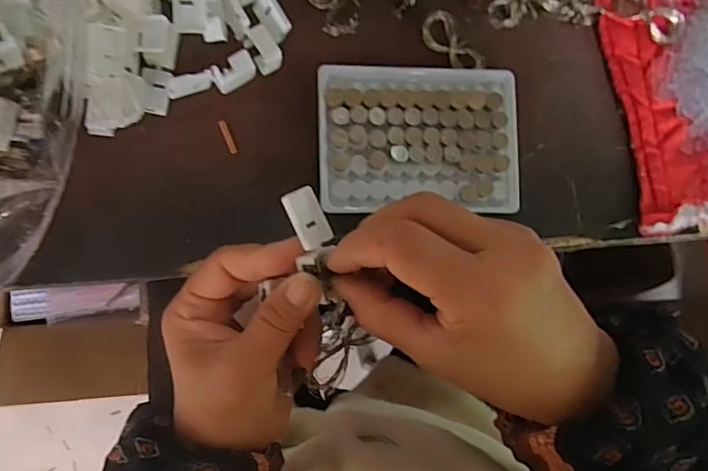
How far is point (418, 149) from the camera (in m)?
0.337
